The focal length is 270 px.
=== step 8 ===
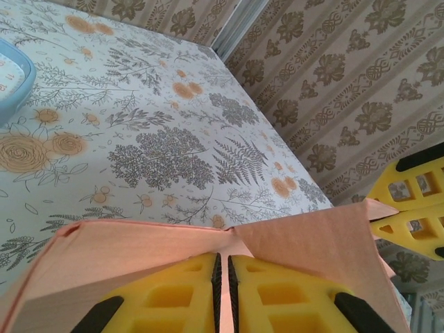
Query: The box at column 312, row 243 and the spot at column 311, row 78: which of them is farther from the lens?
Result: spot at column 311, row 78
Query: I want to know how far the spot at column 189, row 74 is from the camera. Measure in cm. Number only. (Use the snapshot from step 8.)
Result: 52.2
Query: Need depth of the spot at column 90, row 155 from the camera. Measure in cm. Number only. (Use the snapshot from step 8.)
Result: 28.1
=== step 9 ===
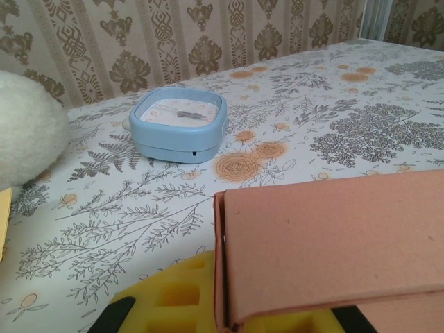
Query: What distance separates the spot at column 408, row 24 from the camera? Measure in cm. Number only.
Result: 58.2
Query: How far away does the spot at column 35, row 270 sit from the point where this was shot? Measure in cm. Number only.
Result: 18.1
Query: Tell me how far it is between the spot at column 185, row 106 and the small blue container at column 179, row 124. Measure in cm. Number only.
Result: 4.1
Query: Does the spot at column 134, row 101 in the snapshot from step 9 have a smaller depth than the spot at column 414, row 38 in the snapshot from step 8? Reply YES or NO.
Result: YES
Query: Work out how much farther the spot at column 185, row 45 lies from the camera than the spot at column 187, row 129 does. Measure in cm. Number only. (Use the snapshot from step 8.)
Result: 18.3
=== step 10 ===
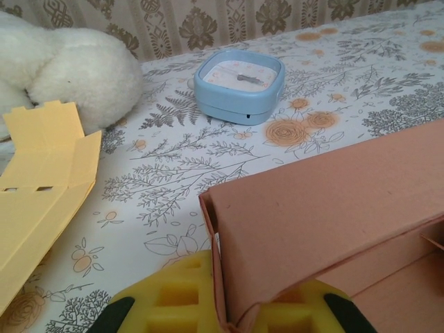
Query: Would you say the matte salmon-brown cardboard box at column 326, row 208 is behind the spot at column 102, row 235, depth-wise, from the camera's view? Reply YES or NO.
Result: NO
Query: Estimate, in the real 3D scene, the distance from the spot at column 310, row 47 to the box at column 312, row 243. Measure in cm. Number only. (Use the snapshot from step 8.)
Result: 61.9
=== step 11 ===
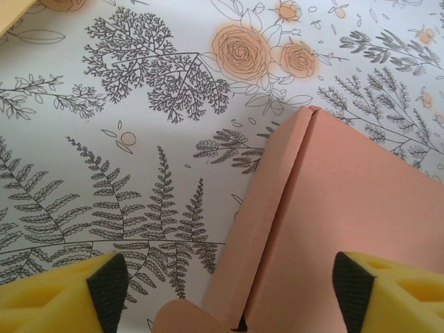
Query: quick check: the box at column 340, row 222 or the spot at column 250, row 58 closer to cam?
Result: box at column 340, row 222
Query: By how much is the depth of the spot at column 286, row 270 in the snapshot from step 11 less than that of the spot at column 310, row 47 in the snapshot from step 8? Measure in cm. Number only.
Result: 49.0
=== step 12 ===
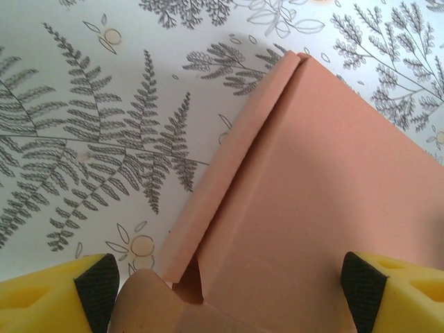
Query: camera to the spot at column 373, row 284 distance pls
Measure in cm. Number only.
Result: 7.6
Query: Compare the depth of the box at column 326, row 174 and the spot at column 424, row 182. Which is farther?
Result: spot at column 424, row 182
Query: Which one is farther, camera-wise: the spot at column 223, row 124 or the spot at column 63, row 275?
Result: spot at column 223, row 124
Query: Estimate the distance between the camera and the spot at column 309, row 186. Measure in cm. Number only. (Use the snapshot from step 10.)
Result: 7.6
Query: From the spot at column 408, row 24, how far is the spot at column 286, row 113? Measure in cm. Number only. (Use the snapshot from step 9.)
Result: 47.1
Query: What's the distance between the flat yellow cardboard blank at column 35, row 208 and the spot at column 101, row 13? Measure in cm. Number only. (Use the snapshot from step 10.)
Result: 35.1
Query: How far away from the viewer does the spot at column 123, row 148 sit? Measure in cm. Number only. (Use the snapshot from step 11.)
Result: 13.8
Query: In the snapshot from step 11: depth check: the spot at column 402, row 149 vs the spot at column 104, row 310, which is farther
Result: spot at column 402, row 149
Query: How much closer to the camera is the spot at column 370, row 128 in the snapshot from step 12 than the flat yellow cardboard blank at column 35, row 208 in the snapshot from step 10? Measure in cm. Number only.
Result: 10.5
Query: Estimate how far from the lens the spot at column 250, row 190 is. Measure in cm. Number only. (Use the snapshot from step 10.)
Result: 7.7
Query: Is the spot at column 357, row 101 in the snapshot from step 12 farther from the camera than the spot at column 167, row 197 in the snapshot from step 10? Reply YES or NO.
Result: NO
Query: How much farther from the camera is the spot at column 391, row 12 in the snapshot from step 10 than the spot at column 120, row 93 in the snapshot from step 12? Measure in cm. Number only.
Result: 36.7
